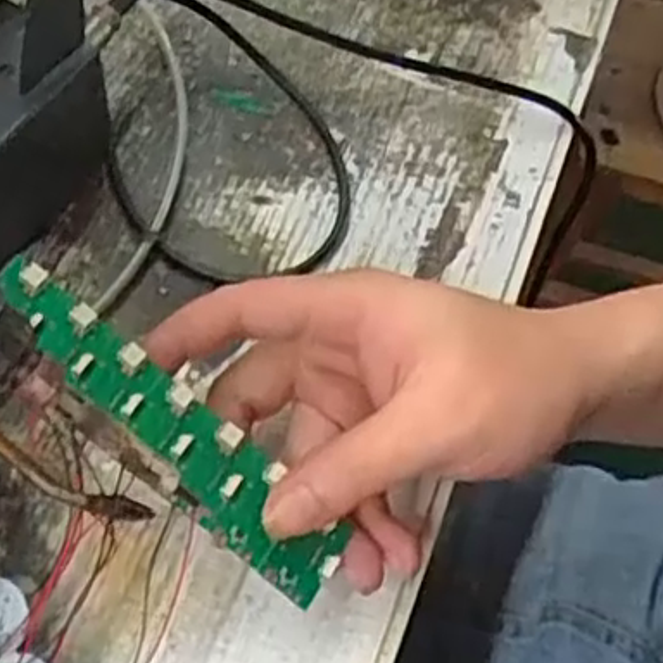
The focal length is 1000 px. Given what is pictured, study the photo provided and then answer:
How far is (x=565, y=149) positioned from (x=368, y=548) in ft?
0.697

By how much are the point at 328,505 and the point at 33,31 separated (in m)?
0.187

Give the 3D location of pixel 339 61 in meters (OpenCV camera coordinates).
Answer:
(0.004, -0.122, 0.450)

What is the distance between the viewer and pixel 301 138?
43.4 cm

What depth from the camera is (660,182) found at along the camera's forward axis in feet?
2.860

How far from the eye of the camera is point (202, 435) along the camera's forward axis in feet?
1.036

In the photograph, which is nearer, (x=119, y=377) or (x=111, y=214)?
(x=119, y=377)

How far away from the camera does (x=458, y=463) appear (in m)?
0.310

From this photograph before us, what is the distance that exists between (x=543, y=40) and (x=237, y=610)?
0.985ft

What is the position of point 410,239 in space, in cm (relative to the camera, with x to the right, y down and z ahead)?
(3.2, -3.9, 42.0)

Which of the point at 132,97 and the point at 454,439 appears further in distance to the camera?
the point at 132,97

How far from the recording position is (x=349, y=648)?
1.117 feet

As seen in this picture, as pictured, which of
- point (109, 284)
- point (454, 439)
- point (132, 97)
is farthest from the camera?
point (132, 97)

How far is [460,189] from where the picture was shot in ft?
1.429

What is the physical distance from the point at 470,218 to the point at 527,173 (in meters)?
0.036

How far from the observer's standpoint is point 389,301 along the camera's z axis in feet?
1.050

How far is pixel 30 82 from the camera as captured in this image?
0.346m

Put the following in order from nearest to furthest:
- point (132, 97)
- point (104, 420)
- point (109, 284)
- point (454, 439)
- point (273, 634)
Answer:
point (104, 420)
point (454, 439)
point (273, 634)
point (109, 284)
point (132, 97)

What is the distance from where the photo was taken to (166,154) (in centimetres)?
41.9

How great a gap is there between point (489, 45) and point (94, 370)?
10.45 inches

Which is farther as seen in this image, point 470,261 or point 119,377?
point 470,261

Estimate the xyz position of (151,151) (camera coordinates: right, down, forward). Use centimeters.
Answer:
(-7.7, -7.7, 42.1)

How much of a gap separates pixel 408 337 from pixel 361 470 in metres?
0.043
